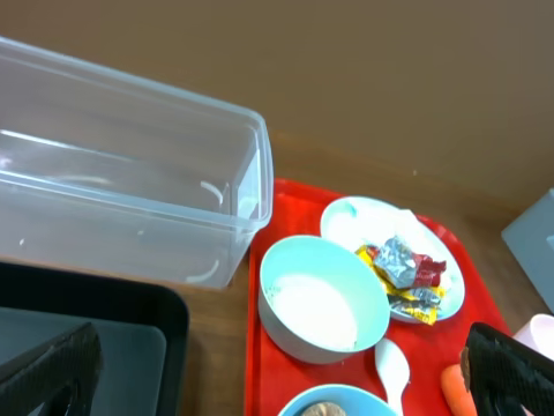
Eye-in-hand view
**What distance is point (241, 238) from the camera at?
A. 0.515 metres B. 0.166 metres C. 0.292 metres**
C.

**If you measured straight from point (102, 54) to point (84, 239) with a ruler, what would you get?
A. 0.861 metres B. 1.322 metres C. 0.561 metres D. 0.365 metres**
D.

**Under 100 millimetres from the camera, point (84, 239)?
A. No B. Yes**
A.

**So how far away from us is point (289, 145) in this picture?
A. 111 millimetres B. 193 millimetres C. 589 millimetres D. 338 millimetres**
C.

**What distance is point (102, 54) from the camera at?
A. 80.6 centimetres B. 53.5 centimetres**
B.

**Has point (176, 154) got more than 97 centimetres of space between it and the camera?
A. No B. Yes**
A.

